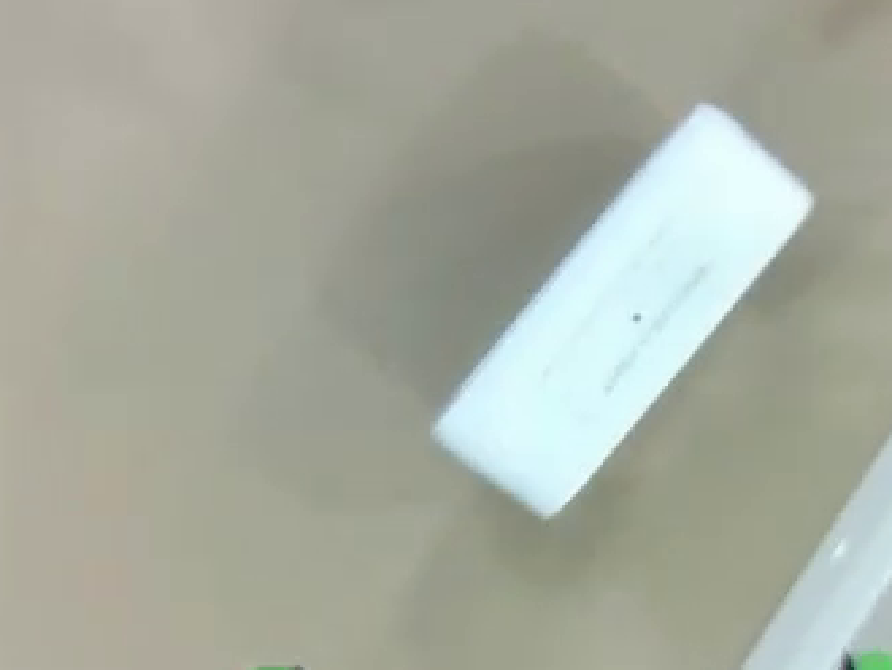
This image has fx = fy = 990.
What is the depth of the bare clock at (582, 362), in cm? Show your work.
Physical size ≈ 13.5 cm
Endpoints: (485, 480), (761, 147)
Size in pixels = √((761 − 485)² + (480 − 147)²) = 433 px
Distance = focal length × physical size / size in pixels = 990 × 13.5 / 433 = 30.9 cm
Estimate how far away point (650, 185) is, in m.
0.29
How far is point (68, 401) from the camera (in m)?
0.37
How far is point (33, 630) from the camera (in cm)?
38.1
